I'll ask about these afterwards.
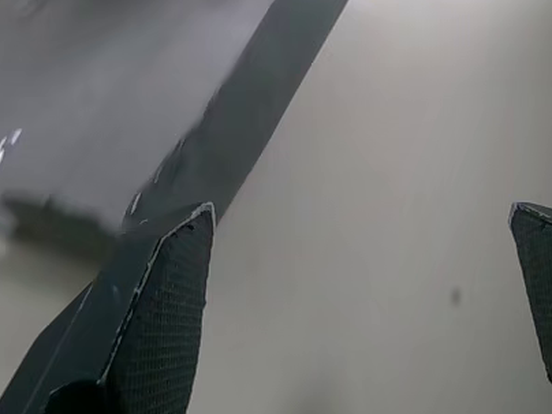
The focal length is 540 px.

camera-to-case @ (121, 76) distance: 22.4 centimetres
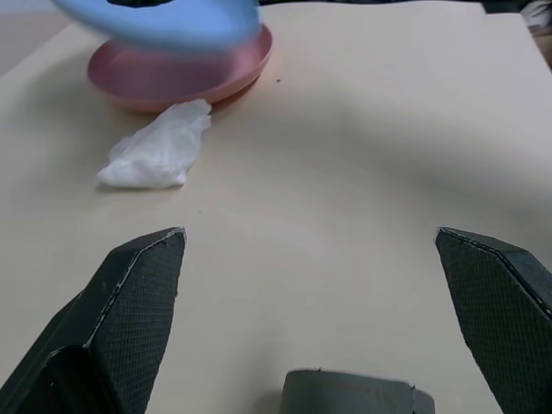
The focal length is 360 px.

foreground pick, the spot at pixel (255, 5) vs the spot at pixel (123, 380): the spot at pixel (123, 380)
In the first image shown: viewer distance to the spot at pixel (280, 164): 18.9 centimetres
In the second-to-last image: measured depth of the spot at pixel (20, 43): 21.0 centimetres
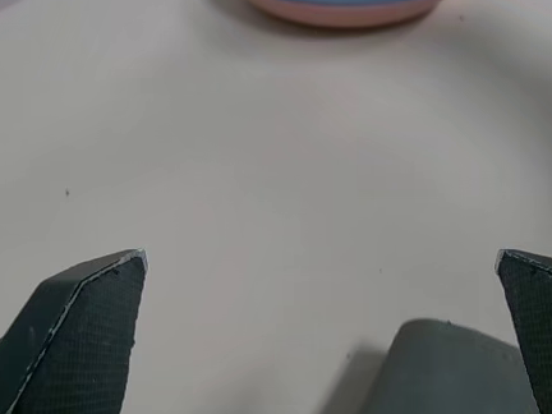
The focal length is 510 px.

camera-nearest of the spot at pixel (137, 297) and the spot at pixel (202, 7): the spot at pixel (137, 297)
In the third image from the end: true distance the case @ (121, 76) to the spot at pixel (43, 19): 3.6 centimetres
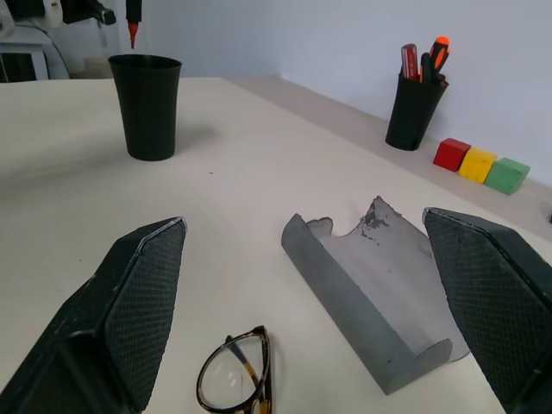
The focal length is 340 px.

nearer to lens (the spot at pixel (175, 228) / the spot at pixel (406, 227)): the spot at pixel (175, 228)
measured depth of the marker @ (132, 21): 34.9 centimetres
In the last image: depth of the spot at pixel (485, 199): 47.1 centimetres
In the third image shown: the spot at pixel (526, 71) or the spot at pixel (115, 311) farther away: the spot at pixel (526, 71)
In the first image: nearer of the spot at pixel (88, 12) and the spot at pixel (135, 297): the spot at pixel (135, 297)
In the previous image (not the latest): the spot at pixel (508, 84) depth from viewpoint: 31.7 centimetres
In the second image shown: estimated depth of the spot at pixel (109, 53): 38.2 centimetres
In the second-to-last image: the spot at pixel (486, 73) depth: 32.5 centimetres
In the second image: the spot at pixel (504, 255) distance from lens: 7.3 centimetres
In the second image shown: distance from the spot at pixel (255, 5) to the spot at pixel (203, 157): 15.9 centimetres
